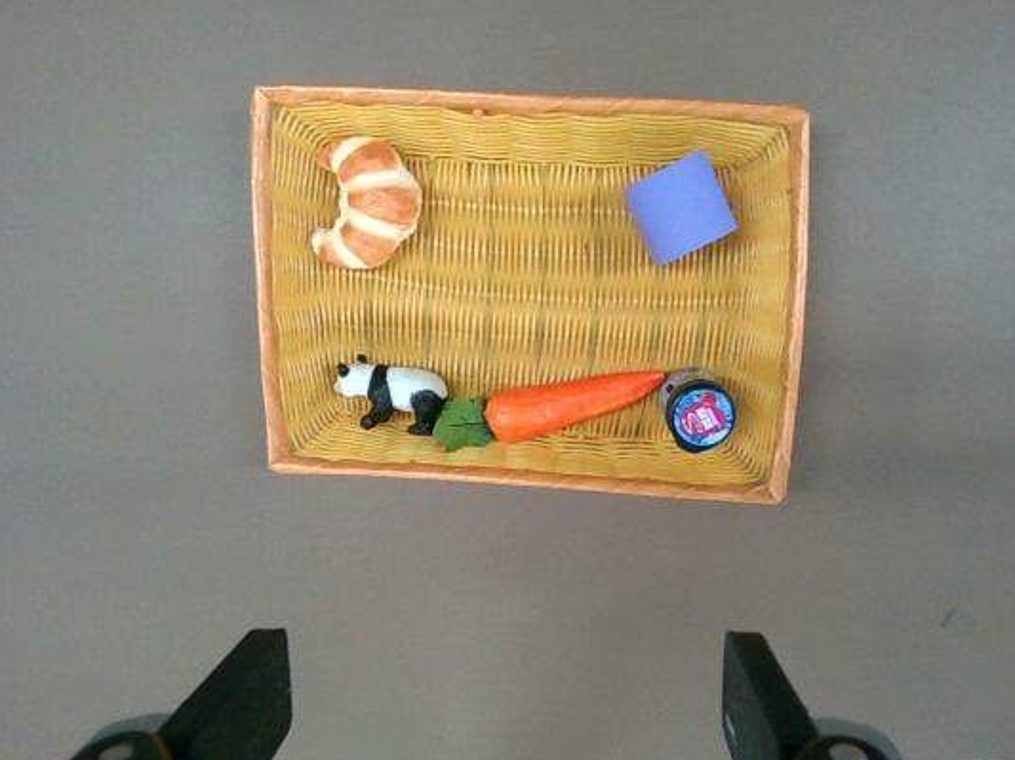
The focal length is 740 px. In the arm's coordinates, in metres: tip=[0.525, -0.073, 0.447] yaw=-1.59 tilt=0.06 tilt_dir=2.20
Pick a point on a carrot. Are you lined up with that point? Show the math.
Carrot: at (532, 412)
Where the gripper would land: (567, 408)
Offset right in the picture ≈ -0.028 m
Offset up in the picture ≈ -0.003 m
Picture right, in the arm's axes = (cos(yaw), sin(yaw)) = (cos(-1.59), sin(-1.59)) = (-0.019, -1.000)
Picture up, in the arm's axes = (-sin(yaw), cos(yaw)) = (1.000, -0.019)
Move = offset right × picture right + offset up × picture up = -0.028 × (-0.019, -1.000) + (-0.003) × (1.000, -0.019) = (-0.002, 0.028) m
Goal = tip + move = (0.525, -0.073) + (-0.002, 0.028) = (0.523, -0.045) m
Distance to move = √((-0.002)² + 0.028²) = 0.028 m
Lined up (within 0.02 m)? 0.028 ≥ 0.02, so no
